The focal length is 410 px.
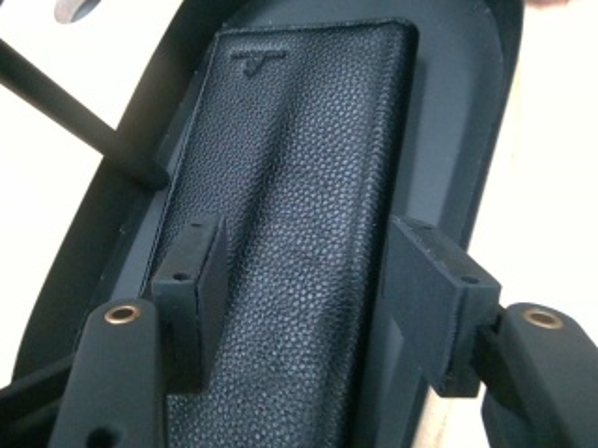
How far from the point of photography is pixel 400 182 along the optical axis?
17.0 centimetres

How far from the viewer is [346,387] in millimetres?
137

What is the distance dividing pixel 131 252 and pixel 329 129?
4.41 inches

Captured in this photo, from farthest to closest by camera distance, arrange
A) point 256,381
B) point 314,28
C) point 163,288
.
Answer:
point 314,28
point 256,381
point 163,288

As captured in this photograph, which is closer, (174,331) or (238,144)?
(174,331)

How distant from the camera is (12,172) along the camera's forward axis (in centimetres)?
24.0

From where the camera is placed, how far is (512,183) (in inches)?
6.34

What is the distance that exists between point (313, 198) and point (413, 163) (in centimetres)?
4.7

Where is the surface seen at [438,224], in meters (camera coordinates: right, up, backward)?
(0.053, 0.000, -0.160)

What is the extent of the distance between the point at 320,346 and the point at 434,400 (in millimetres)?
45

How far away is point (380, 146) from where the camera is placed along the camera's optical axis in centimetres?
16.1

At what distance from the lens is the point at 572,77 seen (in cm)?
16.9

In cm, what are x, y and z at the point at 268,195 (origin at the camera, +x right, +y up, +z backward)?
(-1.3, 1.2, -16.4)

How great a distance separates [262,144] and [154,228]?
0.231ft

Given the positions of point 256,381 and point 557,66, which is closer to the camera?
point 256,381

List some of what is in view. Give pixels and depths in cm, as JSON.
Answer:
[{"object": "black grained leather wallet", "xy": [292, 140], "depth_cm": 16.8}, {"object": "black oval tray", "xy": [471, 112], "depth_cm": 17.2}]

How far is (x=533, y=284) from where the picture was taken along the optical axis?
0.148 metres

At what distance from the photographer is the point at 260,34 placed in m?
0.193
